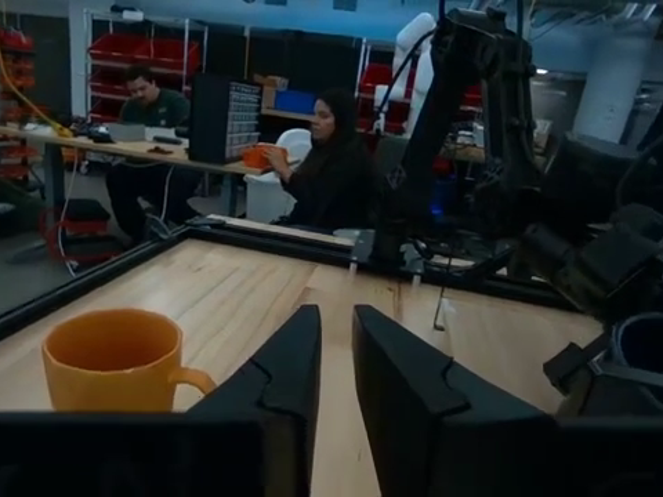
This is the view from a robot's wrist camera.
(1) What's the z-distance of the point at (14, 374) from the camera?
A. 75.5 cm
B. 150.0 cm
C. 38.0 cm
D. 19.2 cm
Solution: C
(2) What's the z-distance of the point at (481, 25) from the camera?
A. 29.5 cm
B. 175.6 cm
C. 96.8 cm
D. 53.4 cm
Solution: D
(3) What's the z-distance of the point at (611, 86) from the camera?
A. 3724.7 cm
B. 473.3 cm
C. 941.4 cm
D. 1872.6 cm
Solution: B
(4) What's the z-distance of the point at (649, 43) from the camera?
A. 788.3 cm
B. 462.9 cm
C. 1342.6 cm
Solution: B
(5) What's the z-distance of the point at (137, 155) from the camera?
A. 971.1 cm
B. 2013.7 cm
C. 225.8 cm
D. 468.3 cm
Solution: C
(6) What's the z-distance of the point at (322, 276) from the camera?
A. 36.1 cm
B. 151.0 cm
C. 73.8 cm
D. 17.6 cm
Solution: C
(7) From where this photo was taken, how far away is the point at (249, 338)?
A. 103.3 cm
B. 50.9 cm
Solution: B
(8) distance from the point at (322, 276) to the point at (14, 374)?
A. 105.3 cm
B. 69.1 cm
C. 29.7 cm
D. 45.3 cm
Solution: D
